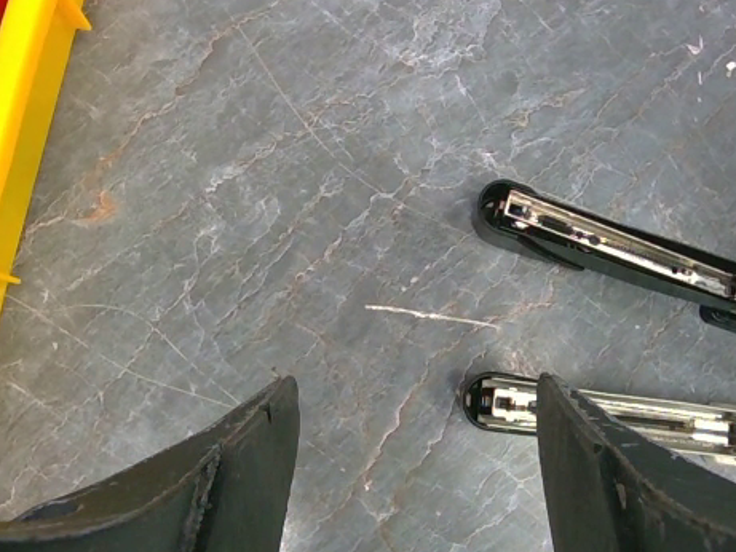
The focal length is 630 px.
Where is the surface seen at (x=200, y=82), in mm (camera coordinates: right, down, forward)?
(-82, -96, 325)

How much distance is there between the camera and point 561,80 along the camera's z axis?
34.1 cm

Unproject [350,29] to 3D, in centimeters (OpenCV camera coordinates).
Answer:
(-0.8, -12.9, 33.6)

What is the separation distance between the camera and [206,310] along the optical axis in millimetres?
305

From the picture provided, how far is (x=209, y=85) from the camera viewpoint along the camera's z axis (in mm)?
325

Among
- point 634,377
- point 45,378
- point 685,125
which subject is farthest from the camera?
point 685,125

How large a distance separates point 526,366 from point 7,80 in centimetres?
25.4

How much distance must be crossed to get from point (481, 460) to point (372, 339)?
81 mm

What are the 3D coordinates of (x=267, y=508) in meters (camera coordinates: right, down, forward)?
(-0.019, 0.044, 0.118)

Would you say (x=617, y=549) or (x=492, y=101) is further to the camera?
(x=492, y=101)

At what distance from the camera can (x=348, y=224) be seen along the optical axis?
0.318 meters

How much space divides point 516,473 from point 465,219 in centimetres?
13.1

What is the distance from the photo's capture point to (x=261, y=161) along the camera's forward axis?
1.050 feet

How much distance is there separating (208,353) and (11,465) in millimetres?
97

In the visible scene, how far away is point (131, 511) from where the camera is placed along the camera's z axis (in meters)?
0.075

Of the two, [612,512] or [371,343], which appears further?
[371,343]

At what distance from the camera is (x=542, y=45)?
344 millimetres

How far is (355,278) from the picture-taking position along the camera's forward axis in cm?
31.3

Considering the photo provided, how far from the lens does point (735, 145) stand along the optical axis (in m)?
0.343

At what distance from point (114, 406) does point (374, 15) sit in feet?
0.772

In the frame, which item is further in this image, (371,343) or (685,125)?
(685,125)

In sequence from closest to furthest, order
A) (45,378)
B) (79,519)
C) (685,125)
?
(79,519), (45,378), (685,125)

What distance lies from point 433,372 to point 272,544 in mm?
196
